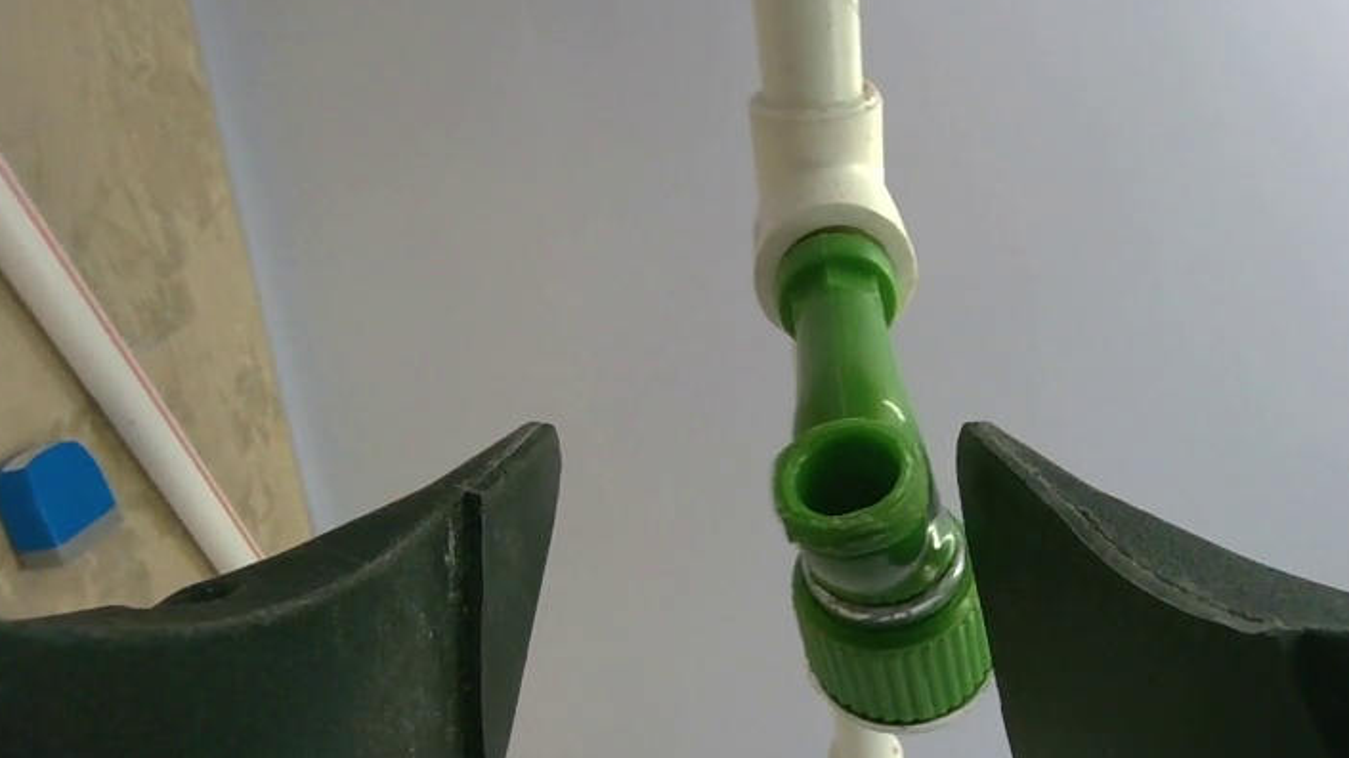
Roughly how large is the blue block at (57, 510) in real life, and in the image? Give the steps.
Physical size ≈ 5.0 cm
Opposite edges: (28, 452), (76, 547)
Size in the image = √((76 - 28)² + (547 - 452)²) = 106 px
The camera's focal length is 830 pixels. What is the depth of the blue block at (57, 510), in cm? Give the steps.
Distance from the camera = focal length · physical size / size in the image = 830 · 5.0 / 106 = 39.2 cm
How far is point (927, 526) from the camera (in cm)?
12.6
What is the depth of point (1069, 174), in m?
0.621
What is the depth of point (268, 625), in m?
0.063
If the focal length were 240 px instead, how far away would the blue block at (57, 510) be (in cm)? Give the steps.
Distance from the camera = focal length · physical size / size in the image = 240 · 5.0 / 106 = 11.3 cm
